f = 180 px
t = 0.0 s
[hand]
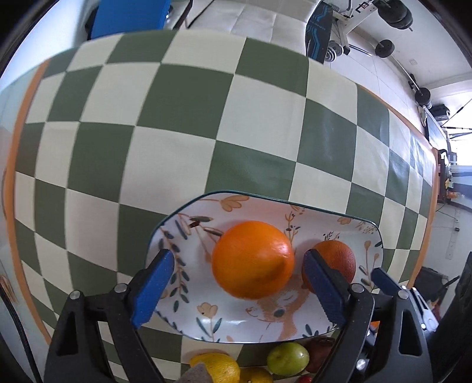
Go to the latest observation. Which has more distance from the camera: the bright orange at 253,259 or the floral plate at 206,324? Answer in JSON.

{"answer": "floral plate"}

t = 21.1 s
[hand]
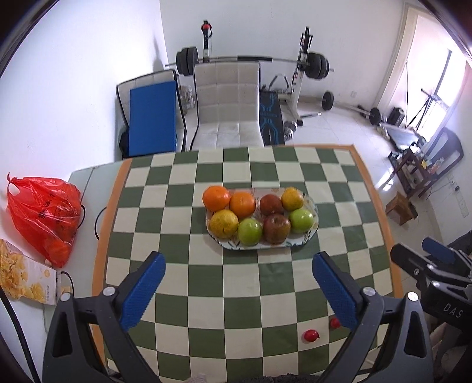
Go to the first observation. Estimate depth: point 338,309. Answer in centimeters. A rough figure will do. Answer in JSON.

{"answer_cm": 6}

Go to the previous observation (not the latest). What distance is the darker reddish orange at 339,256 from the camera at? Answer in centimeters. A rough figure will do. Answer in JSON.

{"answer_cm": 13}

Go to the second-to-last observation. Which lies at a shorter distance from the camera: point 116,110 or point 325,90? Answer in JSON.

{"answer": "point 116,110"}

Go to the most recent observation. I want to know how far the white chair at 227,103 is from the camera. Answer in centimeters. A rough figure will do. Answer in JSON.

{"answer_cm": 101}

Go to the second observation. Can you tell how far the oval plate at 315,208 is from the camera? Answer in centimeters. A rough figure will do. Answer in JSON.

{"answer_cm": 43}

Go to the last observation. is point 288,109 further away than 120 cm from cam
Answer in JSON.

{"answer": true}

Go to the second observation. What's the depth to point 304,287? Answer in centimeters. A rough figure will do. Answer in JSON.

{"answer_cm": 36}

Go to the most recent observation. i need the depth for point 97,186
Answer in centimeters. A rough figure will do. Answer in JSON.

{"answer_cm": 49}

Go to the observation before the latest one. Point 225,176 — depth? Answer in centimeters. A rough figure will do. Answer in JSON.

{"answer_cm": 16}

